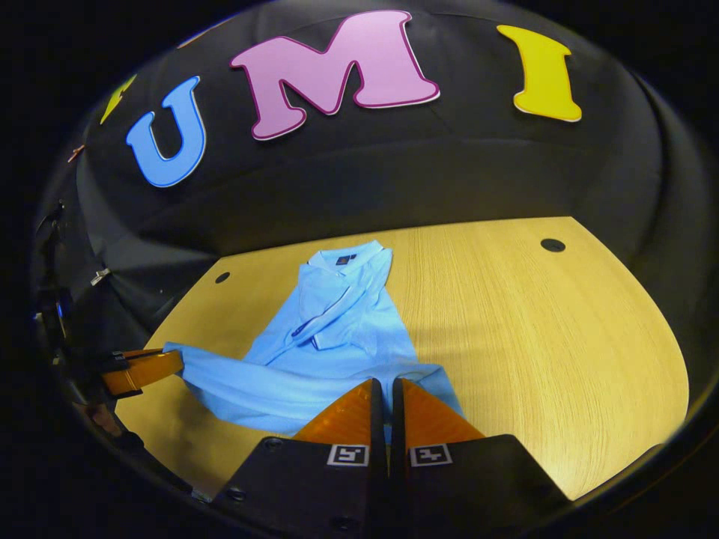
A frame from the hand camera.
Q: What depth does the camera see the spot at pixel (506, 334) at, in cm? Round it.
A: Roughly 25 cm from the viewpoint.
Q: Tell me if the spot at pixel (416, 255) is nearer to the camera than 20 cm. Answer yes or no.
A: No.
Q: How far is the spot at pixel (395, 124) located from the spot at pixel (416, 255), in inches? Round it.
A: Around 12 in, point to point.
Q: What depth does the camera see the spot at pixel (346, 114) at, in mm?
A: About 362 mm from the camera.
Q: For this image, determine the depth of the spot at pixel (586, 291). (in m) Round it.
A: I'd say 0.25 m.
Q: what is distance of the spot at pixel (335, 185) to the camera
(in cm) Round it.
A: The camera is 50 cm from the spot at pixel (335, 185).
